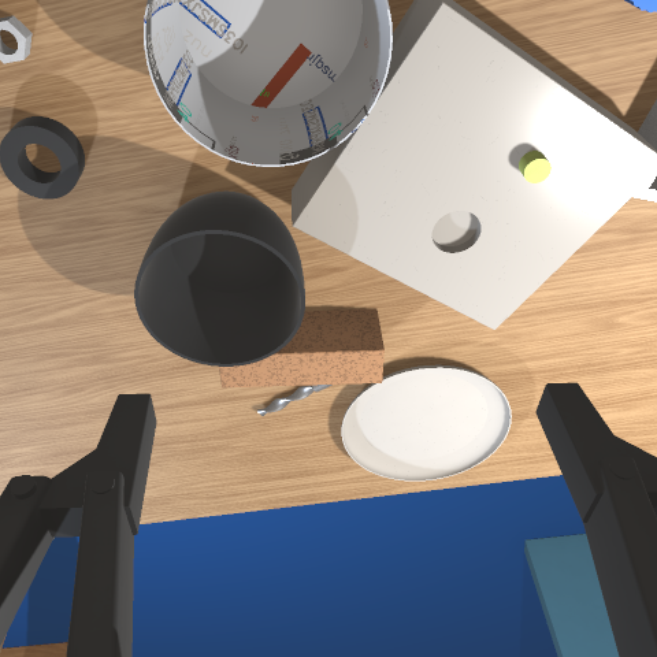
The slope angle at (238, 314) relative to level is 77 deg.
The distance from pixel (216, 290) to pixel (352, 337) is 0.129 m.
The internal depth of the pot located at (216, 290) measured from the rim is 0.081 m.
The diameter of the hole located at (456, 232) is 0.036 m.
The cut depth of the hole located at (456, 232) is 0.010 m.
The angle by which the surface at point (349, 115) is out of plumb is 3 deg.
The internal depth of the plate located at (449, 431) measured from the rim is 0.014 m.
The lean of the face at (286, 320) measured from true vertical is 2 deg.
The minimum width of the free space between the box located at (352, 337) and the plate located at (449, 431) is 0.036 m.
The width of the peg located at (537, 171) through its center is 0.018 m.
